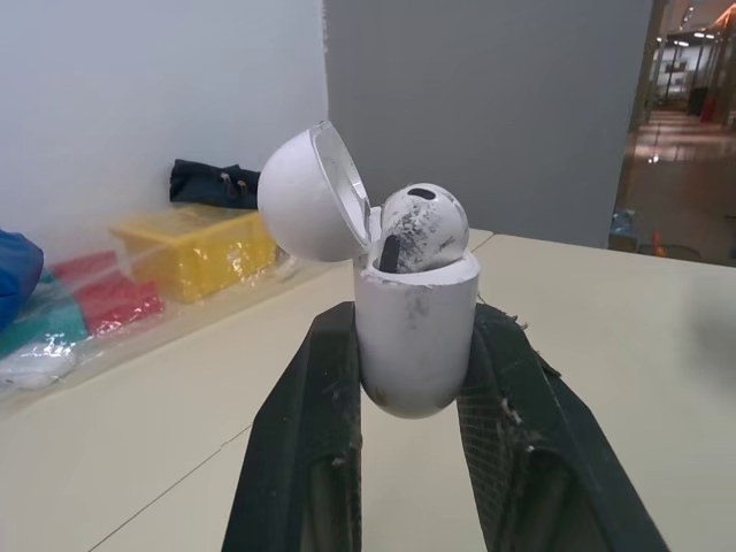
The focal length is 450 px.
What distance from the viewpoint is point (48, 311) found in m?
0.409

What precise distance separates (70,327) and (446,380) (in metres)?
0.419

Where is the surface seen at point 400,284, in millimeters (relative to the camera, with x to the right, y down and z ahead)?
(5, 1, 67)

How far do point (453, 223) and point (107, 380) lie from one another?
1.244 feet

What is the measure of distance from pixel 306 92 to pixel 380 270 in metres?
0.859

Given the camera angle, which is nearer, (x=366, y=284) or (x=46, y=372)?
(x=366, y=284)

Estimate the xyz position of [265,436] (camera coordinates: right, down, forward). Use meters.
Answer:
(-0.014, 0.022, 0.062)

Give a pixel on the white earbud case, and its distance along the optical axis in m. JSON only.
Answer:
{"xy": [414, 332], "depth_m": 0.069}

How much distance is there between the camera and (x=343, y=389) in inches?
2.54

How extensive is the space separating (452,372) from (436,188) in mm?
30

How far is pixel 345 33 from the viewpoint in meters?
0.838

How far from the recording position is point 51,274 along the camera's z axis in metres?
0.490

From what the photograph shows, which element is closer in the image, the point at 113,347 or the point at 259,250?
the point at 113,347

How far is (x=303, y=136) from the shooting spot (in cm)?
7.1

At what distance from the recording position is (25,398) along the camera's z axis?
34.1 centimetres

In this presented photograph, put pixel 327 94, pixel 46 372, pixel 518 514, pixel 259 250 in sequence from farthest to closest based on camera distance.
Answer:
1. pixel 327 94
2. pixel 259 250
3. pixel 46 372
4. pixel 518 514

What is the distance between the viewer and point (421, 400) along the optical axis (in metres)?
0.075

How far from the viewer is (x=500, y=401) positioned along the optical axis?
0.206ft
